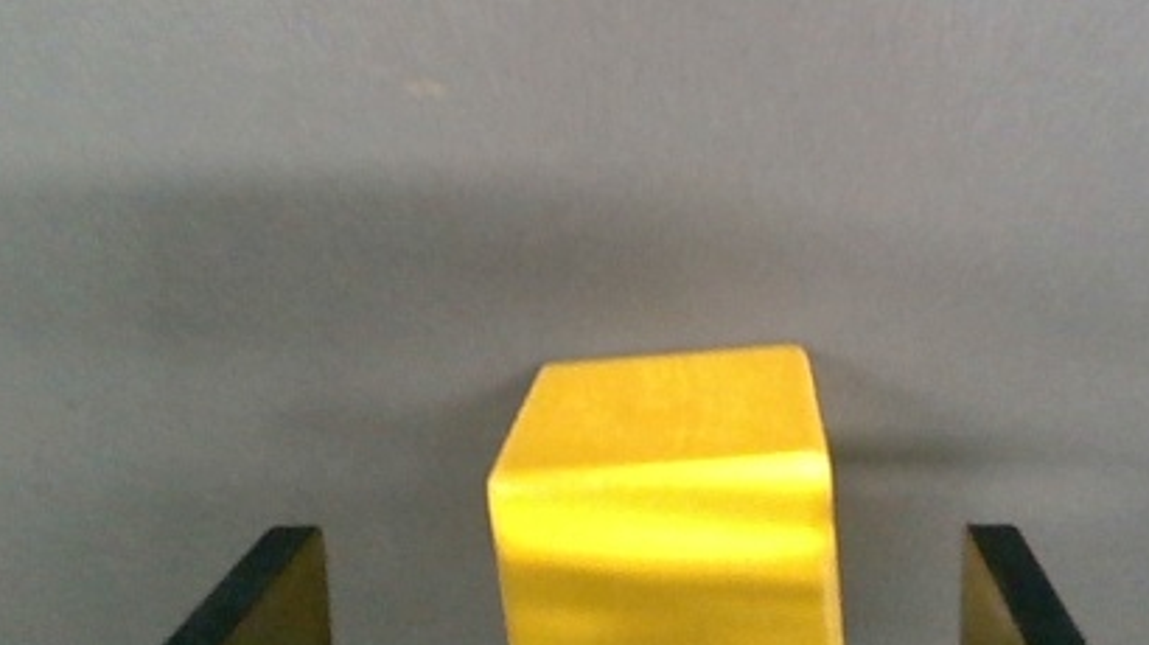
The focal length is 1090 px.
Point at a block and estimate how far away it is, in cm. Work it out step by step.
Pixel: (673, 559)
Opposite edges: (501, 575), (839, 550)
Size in pixels = √((839 − 501)² + (575 − 550)²) = 339 px
Actual size ≈ 4.7 cm
Distance = focal length × actual size / size in pixels = 1090 × 4.7 / 339 = 15.1 cm
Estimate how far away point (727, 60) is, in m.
0.194
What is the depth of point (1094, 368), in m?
0.203
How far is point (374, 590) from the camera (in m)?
0.209
